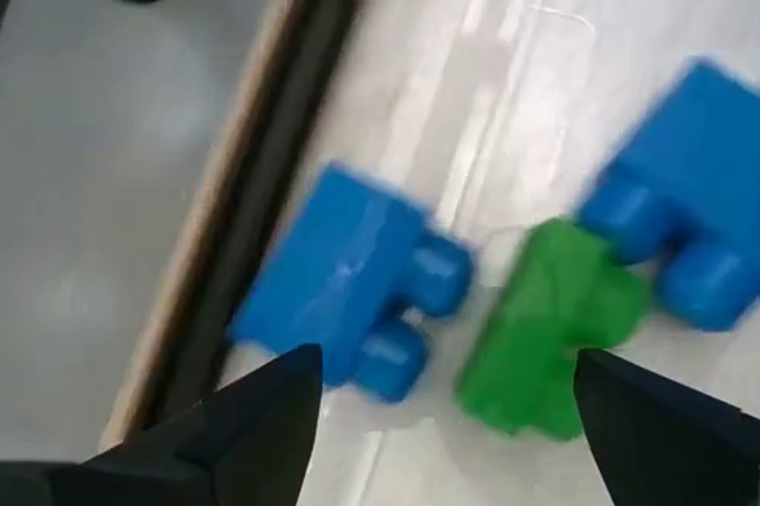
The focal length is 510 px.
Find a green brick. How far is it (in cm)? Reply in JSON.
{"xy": [548, 324], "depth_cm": 14.3}
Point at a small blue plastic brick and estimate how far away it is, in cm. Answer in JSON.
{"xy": [346, 299], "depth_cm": 15.3}
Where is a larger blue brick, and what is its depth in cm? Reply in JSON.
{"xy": [759, 172], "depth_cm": 13.8}
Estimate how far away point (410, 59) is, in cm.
18.9
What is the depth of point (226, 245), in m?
0.180
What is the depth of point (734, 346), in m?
0.166
